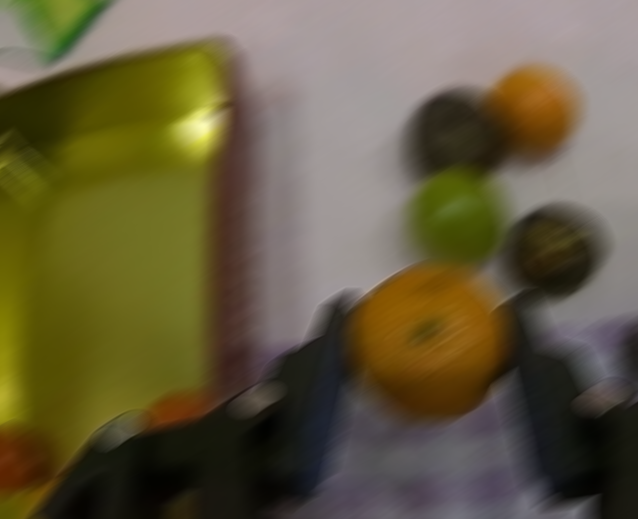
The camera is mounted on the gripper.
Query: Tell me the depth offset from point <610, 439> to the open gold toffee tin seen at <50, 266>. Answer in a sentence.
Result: The open gold toffee tin seen at <50, 266> is farther from the camera than point <610, 439> by 5.9 inches.
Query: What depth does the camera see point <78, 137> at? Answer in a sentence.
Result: Relative to the camera, point <78, 137> sits at a depth of 9.4 inches.
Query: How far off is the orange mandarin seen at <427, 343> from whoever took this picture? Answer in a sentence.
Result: From the look of it, the orange mandarin seen at <427, 343> is 3.9 inches from the camera.
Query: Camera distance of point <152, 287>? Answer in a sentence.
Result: The distance between the lens and point <152, 287> is 7.9 inches.
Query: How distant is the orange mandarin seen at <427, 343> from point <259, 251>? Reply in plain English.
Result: Straight-line distance, point <259, 251> to the orange mandarin seen at <427, 343>: 4.5 inches.
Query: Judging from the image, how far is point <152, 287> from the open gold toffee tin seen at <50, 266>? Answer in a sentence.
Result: Taking depth into account, point <152, 287> and the open gold toffee tin seen at <50, 266> are 2.6 inches apart.
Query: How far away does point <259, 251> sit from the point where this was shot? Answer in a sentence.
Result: From the look of it, point <259, 251> is 7.8 inches from the camera.
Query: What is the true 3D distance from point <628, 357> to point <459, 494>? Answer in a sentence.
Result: The distance from point <628, 357> to point <459, 494> is 3.2 inches.
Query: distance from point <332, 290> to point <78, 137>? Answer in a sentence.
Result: The segment joining point <332, 290> and point <78, 137> has a length of 6.8 inches.
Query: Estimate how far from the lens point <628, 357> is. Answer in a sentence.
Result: In camera coordinates, point <628, 357> has a depth of 5.8 inches.
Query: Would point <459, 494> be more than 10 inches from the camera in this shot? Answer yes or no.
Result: No.
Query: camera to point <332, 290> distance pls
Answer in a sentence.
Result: From where the picture was taken, point <332, 290> is about 7.4 inches away.
